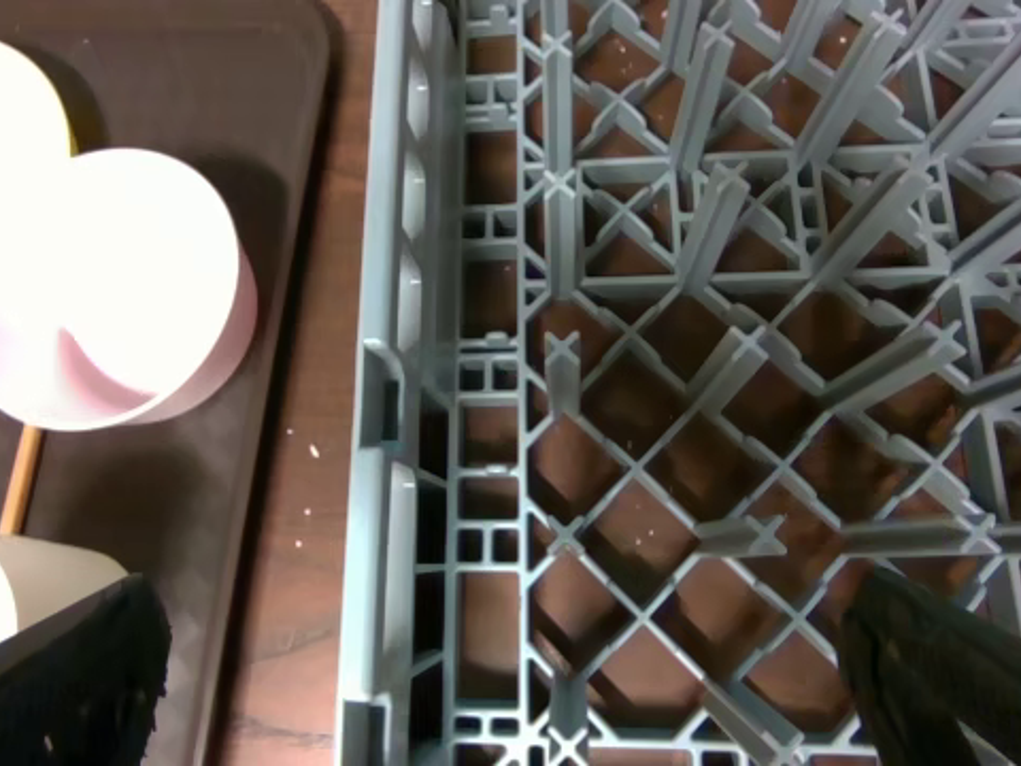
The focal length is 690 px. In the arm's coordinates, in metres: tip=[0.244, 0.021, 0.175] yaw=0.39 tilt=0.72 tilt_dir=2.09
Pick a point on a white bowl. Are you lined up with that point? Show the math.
White bowl: at (107, 288)
Where the gripper would land, going straight down: (547, 602)
Error right in the picture ≈ -0.198 m
Error up in the picture ≈ 0.134 m
Picture right, in the arm's axes = (cos(yaw), sin(yaw)) = (cos(0.39), sin(0.39)) = (0.925, 0.380)
Picture up, in the arm's axes = (-sin(yaw), cos(yaw)) = (-0.380, 0.925)
Move = error right × picture right + error up × picture up = -0.198 × (0.925, 0.380) + 0.134 × (-0.380, 0.925) = (-0.234, 0.049) m
Target = tip + move = (0.244, 0.021) + (-0.234, 0.049) = (0.010, 0.070) m
Length of the move = √((-0.234)² + 0.049²) = 0.239 m
Lined up (within 0.02 m)? 0.239 ≥ 0.02, so no
